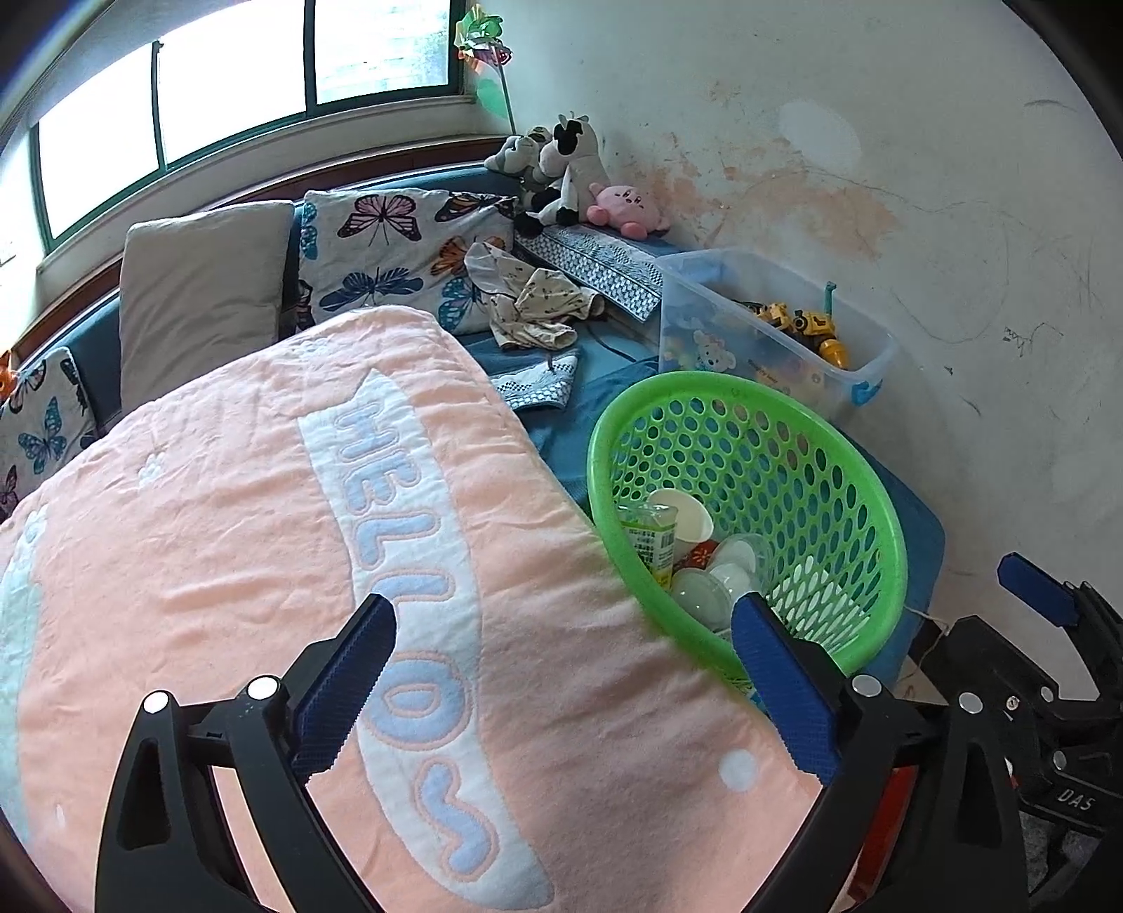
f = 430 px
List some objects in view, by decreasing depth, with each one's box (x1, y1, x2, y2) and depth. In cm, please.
- beige patterned cloth: [465, 242, 604, 350]; 94.4 cm
- cow plush toy: [516, 115, 611, 237]; 93.1 cm
- pink plush toy: [586, 183, 670, 241]; 92.2 cm
- butterfly print pillow: [298, 188, 514, 334]; 86.9 cm
- clear plastic storage bin: [656, 249, 897, 419]; 69.8 cm
- white plastic cup: [648, 488, 715, 563]; 41.1 cm
- green plastic basket: [587, 372, 907, 690]; 39.0 cm

